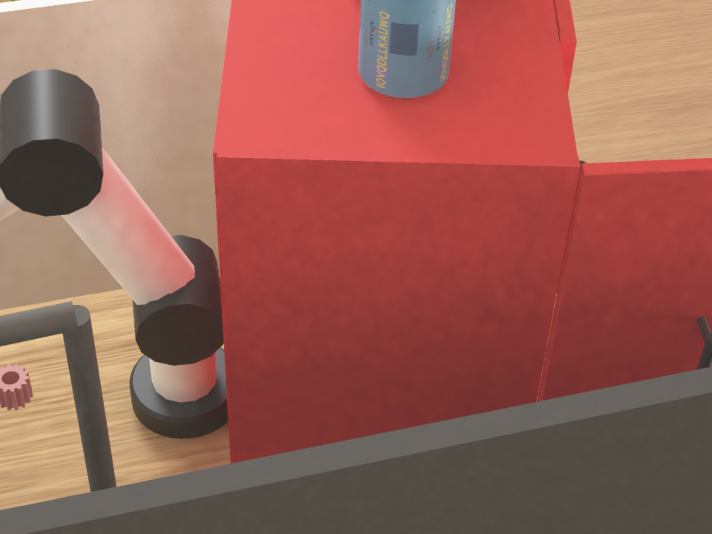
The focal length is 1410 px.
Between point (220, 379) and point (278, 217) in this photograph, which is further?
point (220, 379)

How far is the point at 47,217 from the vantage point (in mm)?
2022

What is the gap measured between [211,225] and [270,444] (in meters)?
0.838

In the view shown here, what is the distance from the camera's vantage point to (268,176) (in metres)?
1.088

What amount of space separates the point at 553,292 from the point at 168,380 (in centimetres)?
47.7

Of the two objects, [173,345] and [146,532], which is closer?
[146,532]

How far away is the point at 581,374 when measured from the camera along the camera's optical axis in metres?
1.244

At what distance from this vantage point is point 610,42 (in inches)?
123.37

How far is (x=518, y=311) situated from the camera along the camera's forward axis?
1.194 meters

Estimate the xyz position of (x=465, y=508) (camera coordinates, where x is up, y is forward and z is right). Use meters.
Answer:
(-0.157, 0.917, 0.071)

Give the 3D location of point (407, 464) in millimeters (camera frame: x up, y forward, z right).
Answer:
(-121, 865, 32)

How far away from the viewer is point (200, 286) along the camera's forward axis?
139.5cm

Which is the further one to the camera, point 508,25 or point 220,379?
point 220,379

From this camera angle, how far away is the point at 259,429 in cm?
130.9

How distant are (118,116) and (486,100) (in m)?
0.909

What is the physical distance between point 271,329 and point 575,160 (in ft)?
1.002

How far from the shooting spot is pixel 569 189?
109.5 cm
